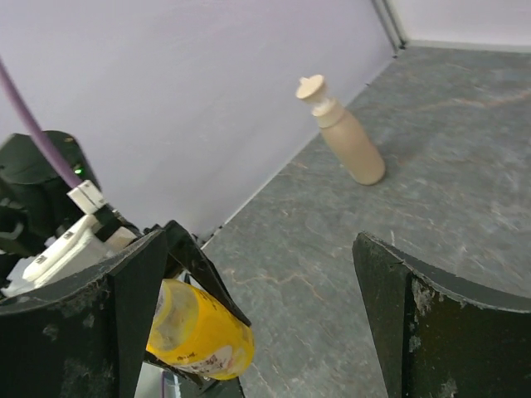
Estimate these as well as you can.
Query: Please, the length of the beige pump-top soap bottle @ x=344, y=137, in cm? No need to be exact.
Result: 22
Query: With the gripper opened to 12cm, will the beige pump-top soap bottle @ x=344, y=137 fit between the fingers? True or false?
Result: True.
Query: The beige pump-top soap bottle @ x=344, y=137 is how far from the juice bottle @ x=203, y=336, in cm? No need to be exact.
Result: 38
